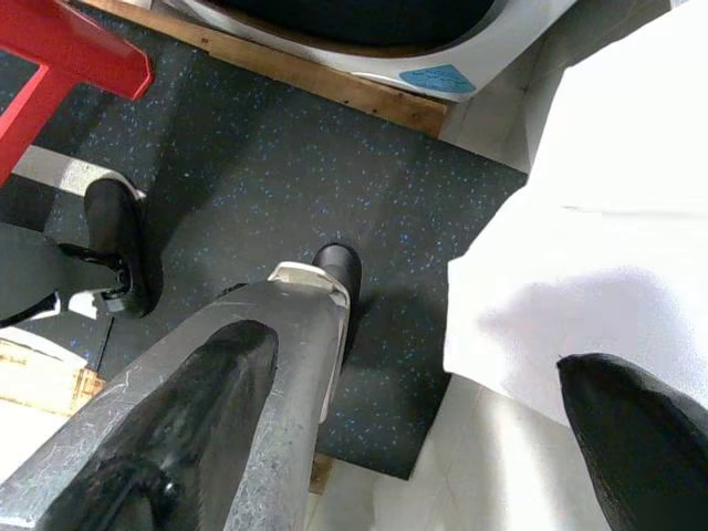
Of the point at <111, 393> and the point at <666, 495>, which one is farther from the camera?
The point at <111, 393> is the farther one.
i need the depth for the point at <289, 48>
I'd say 57.7 cm.
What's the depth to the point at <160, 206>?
Depth: 59.8 cm.
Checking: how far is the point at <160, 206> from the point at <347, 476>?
Looks like 48.1 cm.
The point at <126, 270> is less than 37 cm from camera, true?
nope
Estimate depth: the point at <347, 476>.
68.3 cm, roughly.
